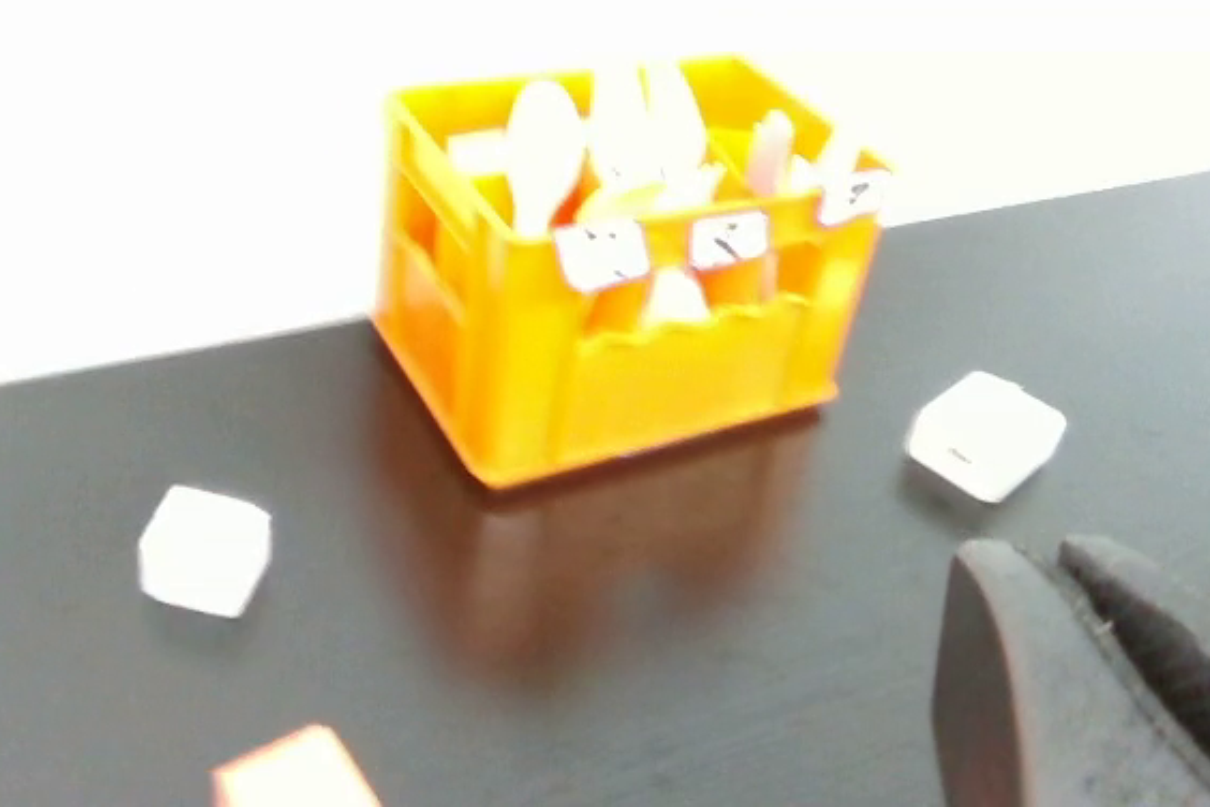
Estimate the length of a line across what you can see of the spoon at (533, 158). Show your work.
True size ≈ 3.5 cm
Endpoints: (505, 158), (582, 158)
Apparent size = 582 - 505 = 77 px
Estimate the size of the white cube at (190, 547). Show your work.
True size ≈ 4.9 cm
Endpoints: (143, 536), (264, 566)
Apparent size = sqrt((264 - 143)^2 + (566 - 536)^2) = 125 px
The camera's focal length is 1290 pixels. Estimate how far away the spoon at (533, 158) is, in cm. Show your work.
Depth = focal length * true size / apparent size = 1290 * 3.5 / 77 = 58.6 cm
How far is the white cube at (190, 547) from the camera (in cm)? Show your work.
Depth = focal length * true size / apparent size = 1290 * 4.9 / 125 = 50.6 cm
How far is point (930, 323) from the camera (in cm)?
75.2
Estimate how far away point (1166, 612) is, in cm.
9.6
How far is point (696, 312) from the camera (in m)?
0.580
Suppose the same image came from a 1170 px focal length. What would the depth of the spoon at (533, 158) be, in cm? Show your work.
Depth = focal length * true size / apparent size = 1170 * 3.5 / 77 = 53.2 cm
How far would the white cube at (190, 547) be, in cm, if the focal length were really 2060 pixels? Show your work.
Depth = focal length * true size / apparent size = 2060 * 4.9 / 125 = 80.8 cm
